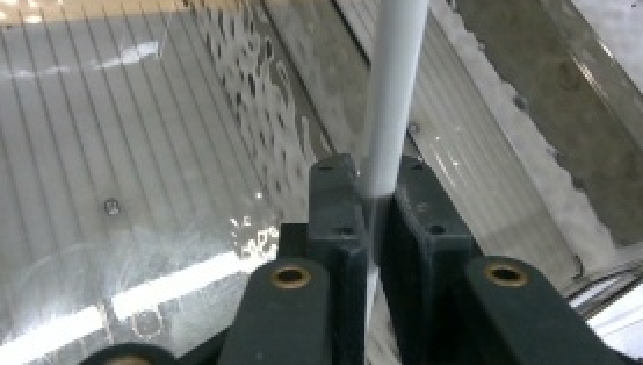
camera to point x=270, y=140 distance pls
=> 24.4 centimetres, roughly.
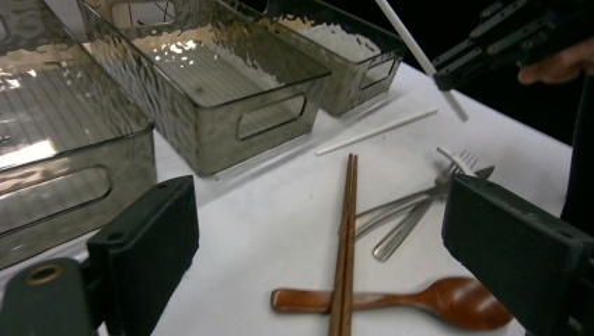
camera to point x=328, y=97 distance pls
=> 38.4 centimetres, roughly.
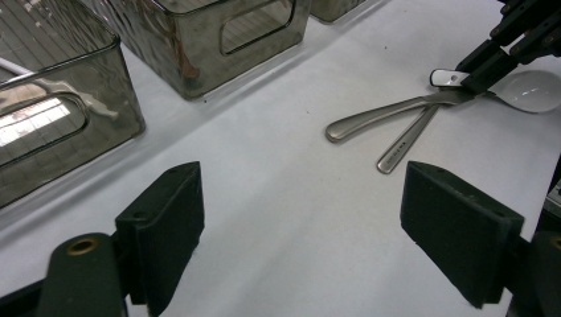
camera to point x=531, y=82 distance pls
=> 29.9 centimetres, roughly.
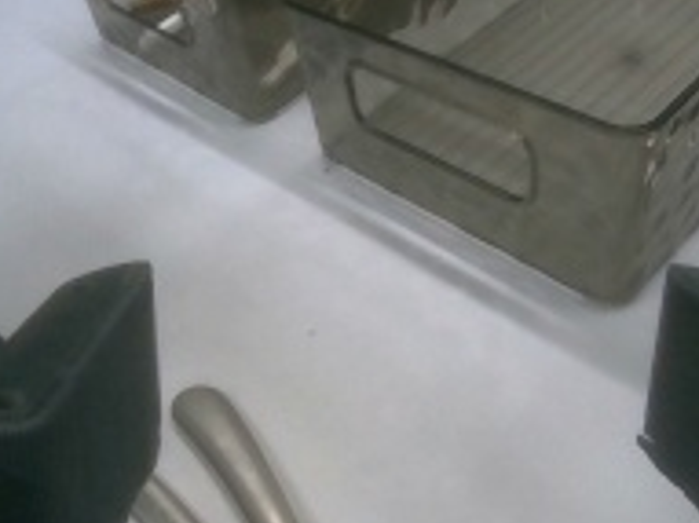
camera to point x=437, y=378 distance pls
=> 26.2 centimetres, roughly.
